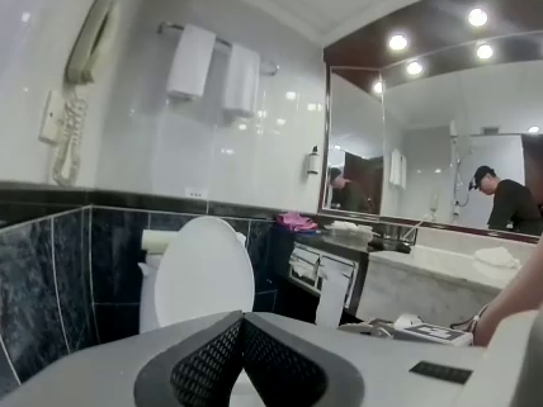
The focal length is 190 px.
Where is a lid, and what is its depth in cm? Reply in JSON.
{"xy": [204, 278], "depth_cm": 63.2}
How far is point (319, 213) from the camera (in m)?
1.16
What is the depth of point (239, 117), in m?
0.85
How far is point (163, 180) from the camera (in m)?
0.73
